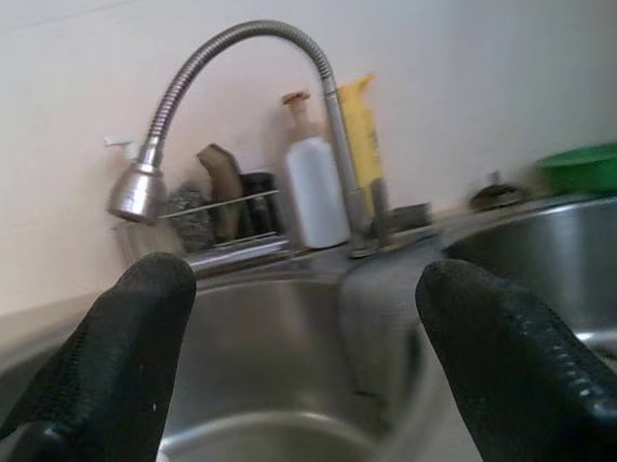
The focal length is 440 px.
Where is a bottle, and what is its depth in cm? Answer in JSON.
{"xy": [311, 166], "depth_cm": 53.0}
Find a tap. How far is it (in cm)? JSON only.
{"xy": [138, 195], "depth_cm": 33.2}
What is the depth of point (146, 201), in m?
0.335
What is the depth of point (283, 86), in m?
0.575
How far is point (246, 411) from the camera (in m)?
0.511
